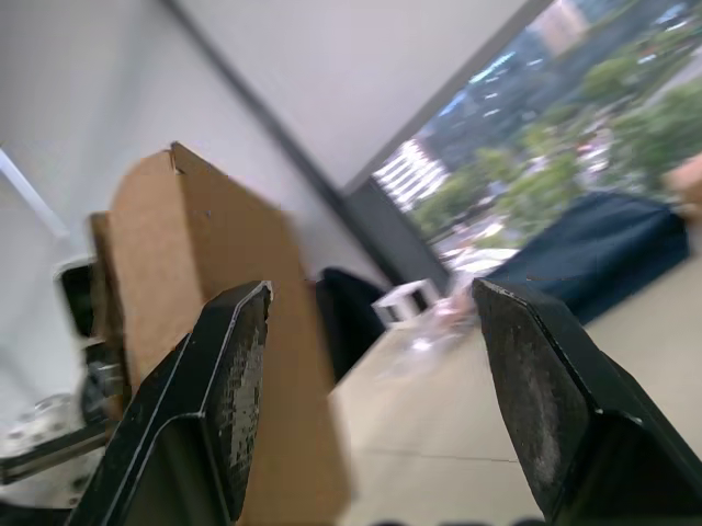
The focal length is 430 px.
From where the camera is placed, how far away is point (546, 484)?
2.81 inches

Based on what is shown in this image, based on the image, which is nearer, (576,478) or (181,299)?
(576,478)

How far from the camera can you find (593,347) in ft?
0.222

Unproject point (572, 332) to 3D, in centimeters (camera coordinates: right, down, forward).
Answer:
(3.6, 1.2, 7.0)

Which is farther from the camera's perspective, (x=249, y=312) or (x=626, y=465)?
(x=249, y=312)

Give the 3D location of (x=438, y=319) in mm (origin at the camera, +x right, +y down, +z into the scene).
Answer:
(137, 95, 682)

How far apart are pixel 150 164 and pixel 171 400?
0.078 meters

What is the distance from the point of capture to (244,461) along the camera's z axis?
75 millimetres

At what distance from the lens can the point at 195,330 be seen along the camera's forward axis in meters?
0.073

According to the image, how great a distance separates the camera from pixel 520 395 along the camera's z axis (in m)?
0.080

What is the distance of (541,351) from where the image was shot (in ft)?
0.231

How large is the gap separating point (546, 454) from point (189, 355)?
0.200 feet

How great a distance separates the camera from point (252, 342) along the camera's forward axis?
8.5 centimetres

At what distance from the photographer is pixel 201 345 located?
2.73 inches

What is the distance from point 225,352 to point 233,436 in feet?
0.046

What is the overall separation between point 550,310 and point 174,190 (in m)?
0.093

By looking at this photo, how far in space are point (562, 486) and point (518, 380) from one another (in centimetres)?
1.9

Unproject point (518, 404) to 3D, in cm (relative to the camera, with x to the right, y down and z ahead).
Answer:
(3.2, 2.8, 8.2)

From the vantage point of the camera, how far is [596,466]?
0.061 meters
